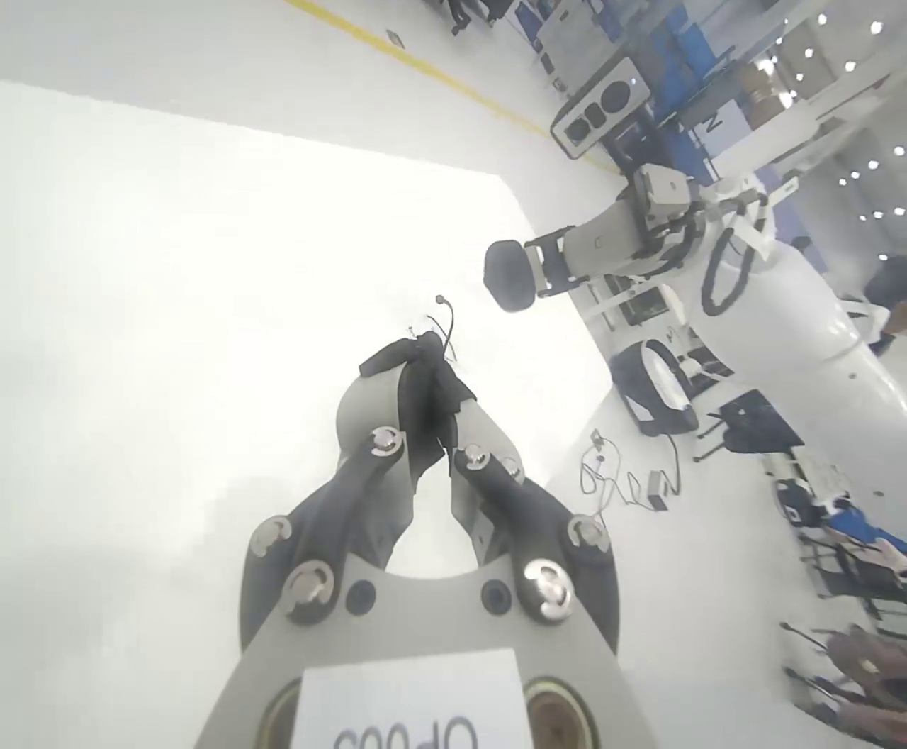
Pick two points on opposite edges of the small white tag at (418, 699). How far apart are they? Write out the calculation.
Physical size ≈ 3.3 cm
Opposite edges: (299, 699), (524, 699)
Size in the image = 524 − 299 = 225 px
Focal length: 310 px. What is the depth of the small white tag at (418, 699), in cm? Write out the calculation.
Depth = focal length × physical size ÷ size in the image = 310 × 3.3 ÷ 225 = 4.5 cm
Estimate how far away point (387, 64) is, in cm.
193.9
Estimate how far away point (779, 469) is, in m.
4.00
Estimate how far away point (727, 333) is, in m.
0.27
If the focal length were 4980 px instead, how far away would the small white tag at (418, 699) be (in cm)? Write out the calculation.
Depth = focal length × physical size ÷ size in the image = 4980 × 3.3 ÷ 225 = 73.0 cm
